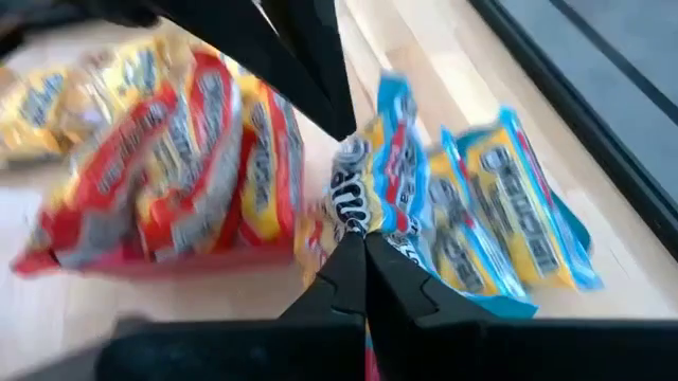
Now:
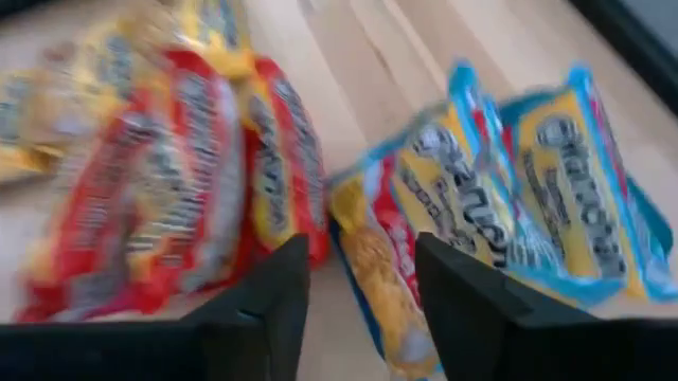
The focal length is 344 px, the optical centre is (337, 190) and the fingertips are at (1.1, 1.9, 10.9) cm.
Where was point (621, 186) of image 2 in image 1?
[546, 199]
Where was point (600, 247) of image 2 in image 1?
[536, 247]
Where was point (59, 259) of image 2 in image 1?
[82, 195]
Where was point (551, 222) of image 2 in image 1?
[498, 231]
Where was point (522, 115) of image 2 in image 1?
[469, 147]
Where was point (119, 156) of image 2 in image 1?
[138, 133]
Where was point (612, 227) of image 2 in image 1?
[544, 230]
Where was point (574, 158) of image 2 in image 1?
[510, 178]
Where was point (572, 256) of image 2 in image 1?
[516, 257]
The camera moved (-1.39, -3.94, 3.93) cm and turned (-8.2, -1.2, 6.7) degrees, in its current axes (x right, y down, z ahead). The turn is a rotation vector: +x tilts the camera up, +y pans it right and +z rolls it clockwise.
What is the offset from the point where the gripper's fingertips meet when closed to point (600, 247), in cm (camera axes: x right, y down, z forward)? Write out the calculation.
In image 1: (536, 247)
Lens distortion: small
With the camera's turn undone = (536, 247) rotated by (8.2, 1.2, -6.7) degrees = (546, 174)
Disparity in y = 174 - 247 = -73 px
Pixels from centre = 174 - 190 = -16 px
Depth = (focal length * move down - pixels from centre * move ahead) / disparity = (344 * (-3.94) - (-16) * 3.93) / (-73) = (-1355.36 - (-62.88)) / (-73) = -1292.48 / (-73) = 17.7 cm
Right of the camera ~ 13.7 cm
Down from the camera ~ 3.0 cm
From the fingertips = (right, down, depth) - fingertips = (13.7, 3.0, 17.7) - (1.1, 1.9, 10.9) = (12.6, 1.1, 6.8) cm
Between the fingers? no
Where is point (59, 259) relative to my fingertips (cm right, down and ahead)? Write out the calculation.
In image 1: (82, 195)
Lens distortion: small
With the camera's turn undone = (82, 195) rotated by (8.2, 1.2, -6.7) degrees = (92, 175)
Disparity in y = 175 - 259 = -84 px
Pixels from centre = 175 - 190 = -15 px
Depth = (focal length * move down - pixels from centre * move ahead) / disparity = (344 * (-3.94) - (-15) * 3.93) / (-84) = (-1355.36 - (-58.95)) / (-84) = -1296.41 / (-84) = 15.4 cm
Right of the camera ~ -12.6 cm
Down from the camera ~ 3.2 cm
From the fingertips = (right, down, depth) - fingertips = (-12.6, 3.2, 15.4) - (1.1, 1.9, 10.9) = (-13.7, 1.3, 4.5) cm
Between the fingers? no
